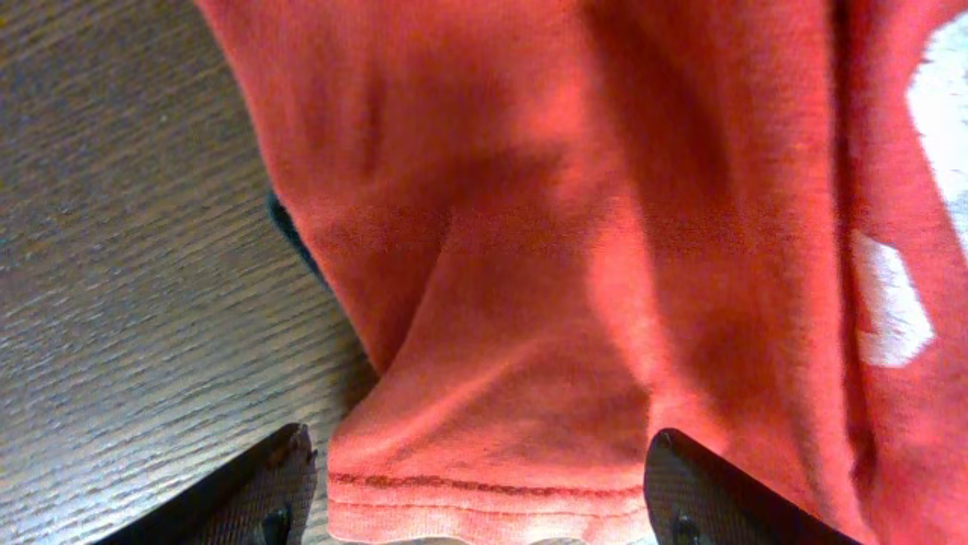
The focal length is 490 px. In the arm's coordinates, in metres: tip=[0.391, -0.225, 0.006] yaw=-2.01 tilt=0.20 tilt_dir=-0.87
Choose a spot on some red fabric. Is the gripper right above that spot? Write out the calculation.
Red fabric: at (580, 197)
Where the gripper would land: (478, 448)
Gap right in the image ~ 0.018 m
Gap up in the image ~ 0.048 m
Image right, in the arm's axes = (cos(yaw), sin(yaw)) = (cos(-2.01), sin(-2.01)) = (-0.425, -0.905)
Image up, in the arm's axes = (-sin(yaw), cos(yaw)) = (0.905, -0.425)
Move = gap right * image right + gap up * image up = 0.018 * (-0.425, -0.905) + 0.048 * (0.905, -0.425) = (0.036, -0.037) m
Goal = tip + move = (0.391, -0.225) + (0.036, -0.037) = (0.427, -0.262) m
Distance to move = sqrt(0.036**2 + (-0.037)**2) = 0.052 m
Lined up (within 0.02 m)? 0.052 >= 0.02, so no
